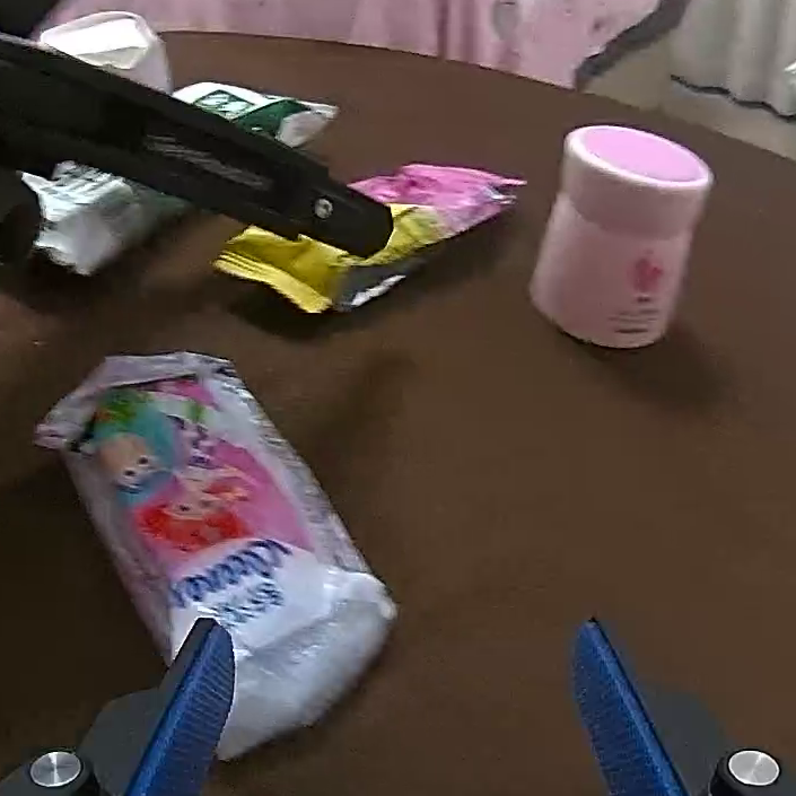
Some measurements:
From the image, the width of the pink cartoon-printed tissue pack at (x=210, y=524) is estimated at 5.3 cm.
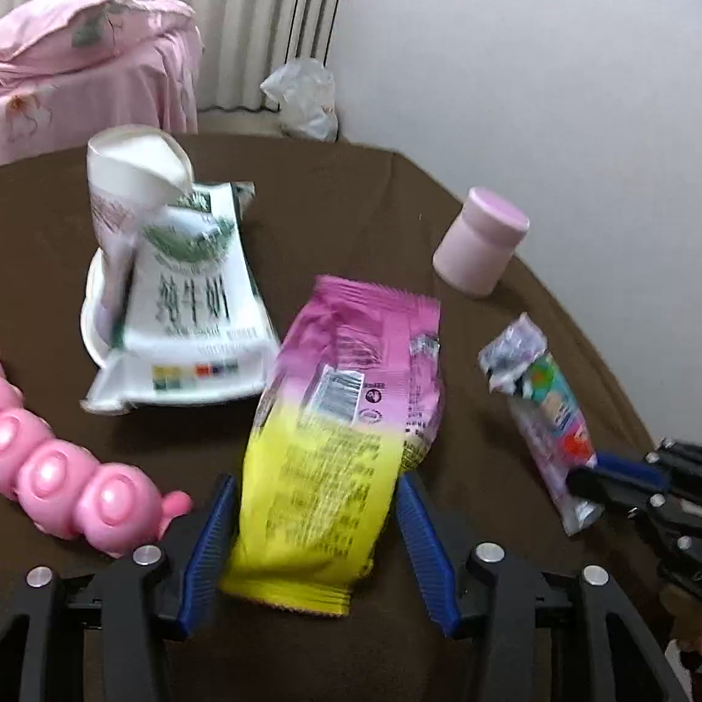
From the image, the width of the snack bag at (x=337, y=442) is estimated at 4.8 cm.
